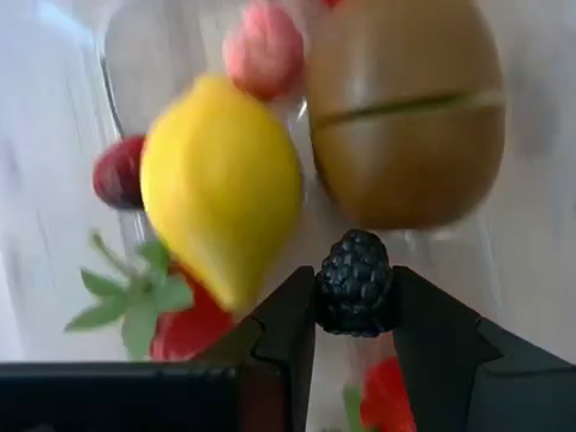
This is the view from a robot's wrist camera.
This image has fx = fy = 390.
Q: Using depth, how far is the point at 47,118 from the yellow lemon at 220,185?
a: 41 millimeters
b: 85 millimeters
c: 175 millimeters
d: 363 millimeters
A: b
Q: Taking depth into account, what's the distance between the small blackberry at 354,285 and the brown kiwi at 406,114?
a: 41 millimeters
b: 61 millimeters
A: a
Q: Quick one: depth of the point at 499,34?
a: 79 millimeters
b: 202 millimeters
c: 49 millimeters
d: 126 millimeters
A: d
Q: Depth estimate for the yellow lemon at 220,185, please.
a: 325 millimeters
b: 594 millimeters
c: 178 millimeters
d: 98 millimeters
A: d
Q: Given the brown kiwi at 406,114 and the point at 502,334, return the one closer to the camera.
a: the point at 502,334
b: the brown kiwi at 406,114
A: a
Q: Could you check if the small blackberry at 354,285 is closer to the camera than 120 millimeters?
a: No
b: Yes
A: b
Q: Who's farther from the camera here, the point at 47,118 or the point at 233,240?
a: the point at 47,118
b: the point at 233,240
A: a
